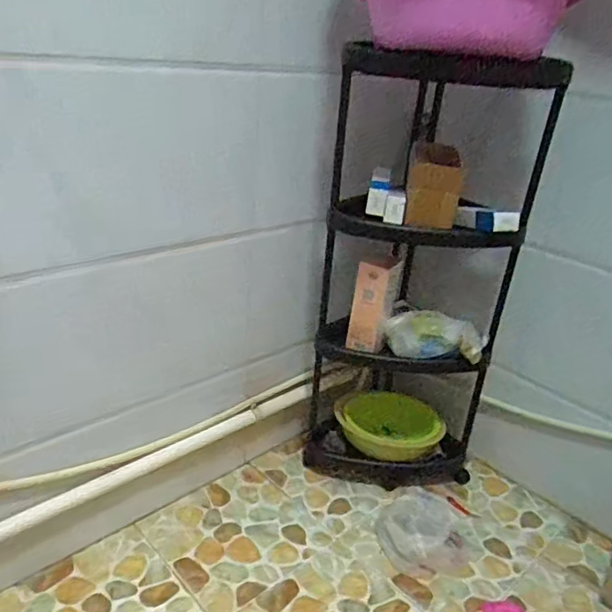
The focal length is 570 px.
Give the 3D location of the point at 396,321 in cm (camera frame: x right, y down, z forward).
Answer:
(18.6, 3.2, 117.3)

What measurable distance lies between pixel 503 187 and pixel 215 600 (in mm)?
908

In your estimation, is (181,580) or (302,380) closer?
(181,580)

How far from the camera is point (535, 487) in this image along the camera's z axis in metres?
1.253

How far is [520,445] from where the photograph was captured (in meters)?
1.258

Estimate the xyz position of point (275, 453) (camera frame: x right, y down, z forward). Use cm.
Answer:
(-7.2, 34.7, 133.9)

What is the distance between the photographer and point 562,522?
1.201 metres

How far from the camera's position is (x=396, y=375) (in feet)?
4.494

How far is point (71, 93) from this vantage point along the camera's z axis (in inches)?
33.97

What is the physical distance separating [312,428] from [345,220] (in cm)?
52.7

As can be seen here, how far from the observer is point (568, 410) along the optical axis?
1144 millimetres

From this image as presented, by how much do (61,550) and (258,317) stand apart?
60.5 cm

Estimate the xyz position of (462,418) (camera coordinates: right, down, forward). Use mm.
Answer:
(352, 251, 1273)

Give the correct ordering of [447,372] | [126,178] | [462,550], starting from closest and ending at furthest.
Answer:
1. [126,178]
2. [462,550]
3. [447,372]

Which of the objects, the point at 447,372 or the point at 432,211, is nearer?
the point at 432,211

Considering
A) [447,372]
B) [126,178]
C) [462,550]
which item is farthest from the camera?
[447,372]

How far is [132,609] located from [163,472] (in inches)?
11.59

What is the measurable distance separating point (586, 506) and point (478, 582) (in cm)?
28.6

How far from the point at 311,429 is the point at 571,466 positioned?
55.7 cm

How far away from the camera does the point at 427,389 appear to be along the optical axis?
131.3 centimetres

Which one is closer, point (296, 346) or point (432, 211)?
point (432, 211)

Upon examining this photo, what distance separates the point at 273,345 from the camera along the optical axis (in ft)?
4.132

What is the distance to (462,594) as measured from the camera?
1.054 metres
